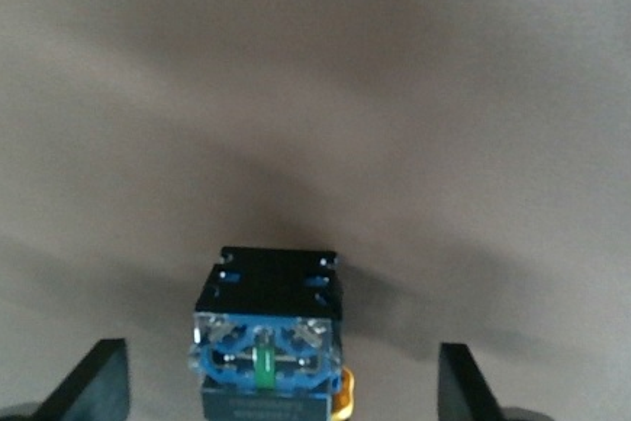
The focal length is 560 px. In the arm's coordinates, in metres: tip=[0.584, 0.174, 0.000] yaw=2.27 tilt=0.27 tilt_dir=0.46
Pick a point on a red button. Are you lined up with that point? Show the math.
Red button: pixel (270, 360)
Spot straight below the gripper: (288, 357)
Error right in the picture ≈ -0.001 m
Error up in the picture ≈ 0.018 m
Picture right, in the arm's axes = (cos(yaw), sin(yaw)) = (cos(2.27), sin(2.27)) = (-0.644, 0.765)
Picture up, in the arm's axes = (-sin(yaw), cos(yaw)) = (-0.765, -0.644)
Move = error right × picture right + error up × picture up = -0.001 × (-0.644, 0.765) + 0.018 × (-0.765, -0.644) = (-0.013, -0.012) m
New position = tip + move = (0.584, 0.174) + (-0.013, -0.012) = (0.571, 0.162) m
Length of the move = √((-0.013)² + (-0.012)²) = 0.018 m
Lined up (within 0.02 m)? 0.018 < 0.02, so yes
